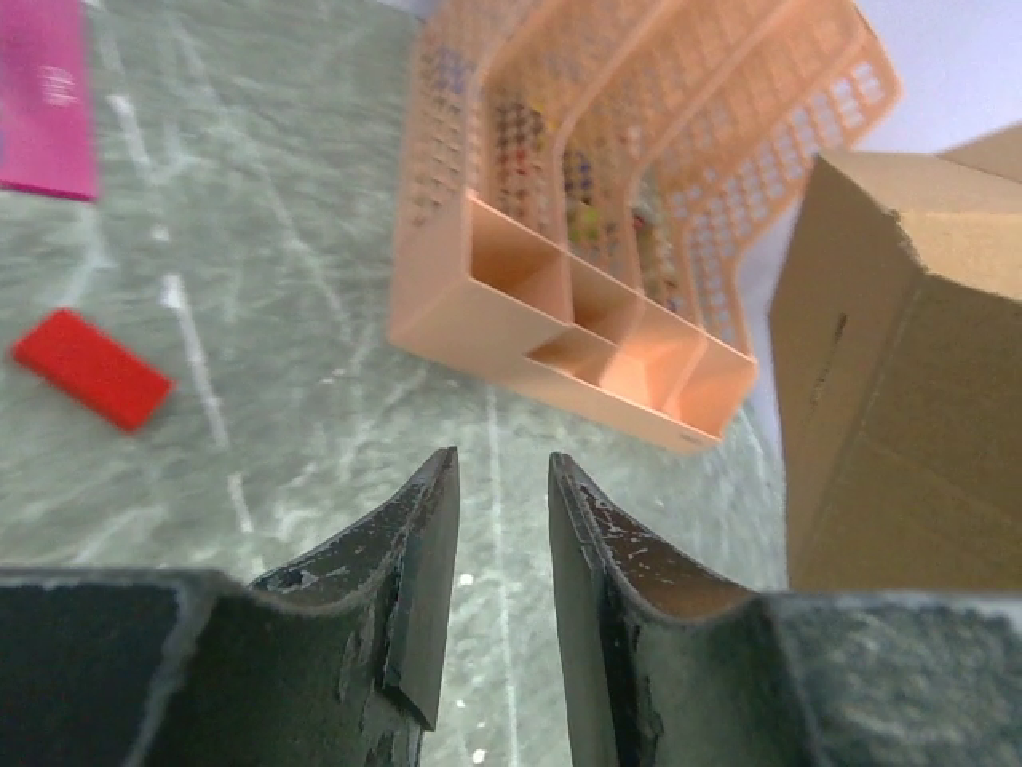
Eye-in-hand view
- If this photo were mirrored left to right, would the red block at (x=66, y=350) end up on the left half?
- no
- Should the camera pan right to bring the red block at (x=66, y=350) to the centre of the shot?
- no
